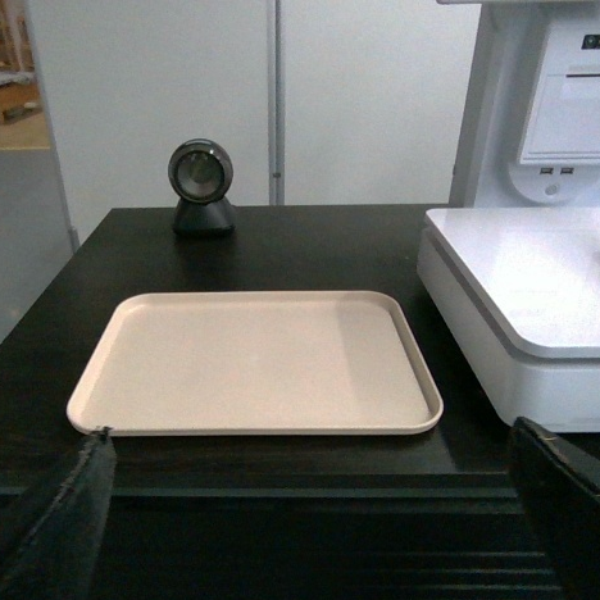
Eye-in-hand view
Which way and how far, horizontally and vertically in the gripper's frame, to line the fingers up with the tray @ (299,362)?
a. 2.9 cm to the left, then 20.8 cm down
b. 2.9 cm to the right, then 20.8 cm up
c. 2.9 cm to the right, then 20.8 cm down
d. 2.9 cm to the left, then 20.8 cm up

c.

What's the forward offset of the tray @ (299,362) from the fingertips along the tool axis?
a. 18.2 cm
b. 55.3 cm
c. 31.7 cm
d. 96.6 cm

c.

